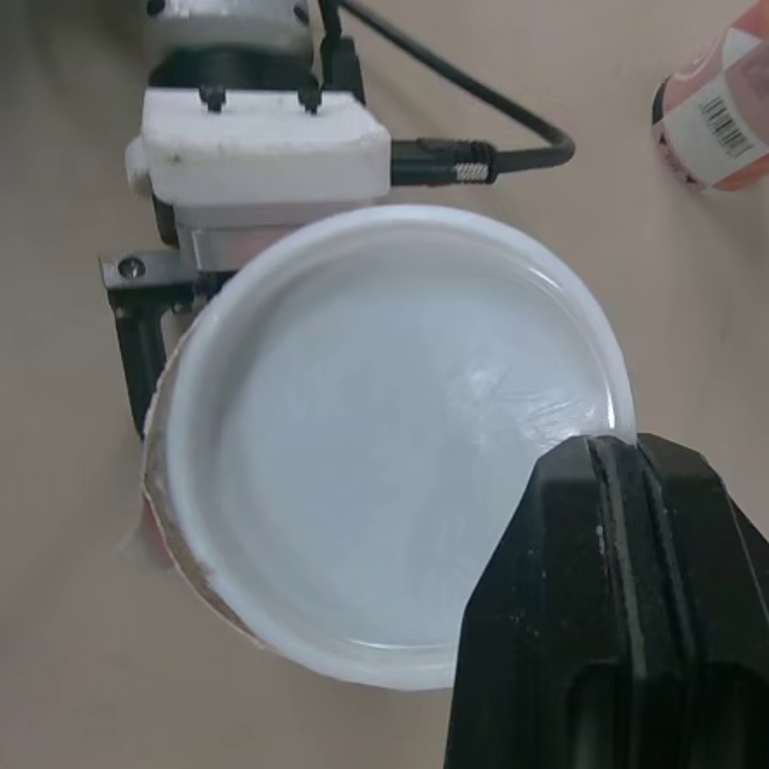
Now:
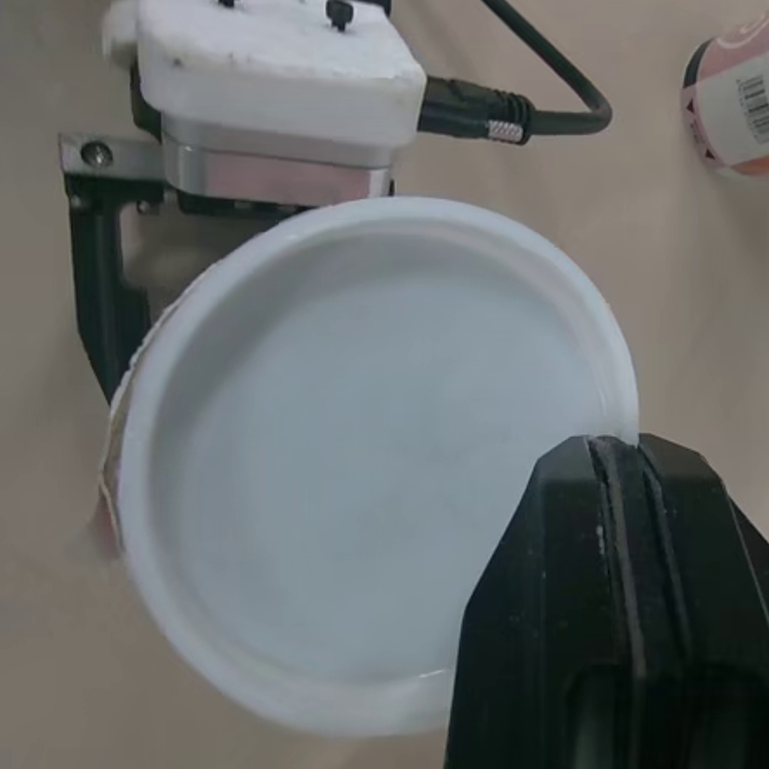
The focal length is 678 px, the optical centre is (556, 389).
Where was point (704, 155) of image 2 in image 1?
[685, 181]
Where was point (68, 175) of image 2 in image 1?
[110, 291]
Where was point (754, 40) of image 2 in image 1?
[706, 67]
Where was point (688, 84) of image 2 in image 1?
[656, 120]
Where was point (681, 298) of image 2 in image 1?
[691, 316]
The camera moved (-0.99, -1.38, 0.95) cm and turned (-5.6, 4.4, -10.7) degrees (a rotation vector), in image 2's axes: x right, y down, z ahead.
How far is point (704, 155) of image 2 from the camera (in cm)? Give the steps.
In image 1: (685, 181)
Lens distortion: small
Corrected for the turn = (685, 181) rotated by (5.6, -4.4, 10.7) degrees = (679, 134)
Disparity in x = 679 - 704 = -25 px
Pixels from centre = 679 - 556 = 123 px
Depth = (focal length · move right - pixels from centre · move ahead) / disparity = (678 · (-0.99) - 123 · 0.95) / (-25) = (-671.22 - 116.85) / (-25) = -788.07 / (-25) = 31.5 cm
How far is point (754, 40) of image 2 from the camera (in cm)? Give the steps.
In image 1: (706, 67)
Lens distortion: small
Corrected for the turn = (706, 67) rotated by (5.6, -4.4, 10.7) degrees = (724, 19)
Disparity in x = 724 - 754 = -30 px
Pixels from centre = 724 - 556 = 168 px
Depth = (focal length · move right - pixels from centre · move ahead) / disparity = (678 · (-0.99) - 168 · 0.95) / (-30) = (-671.22 - 159.6) / (-30) = -830.82 / (-30) = 27.7 cm
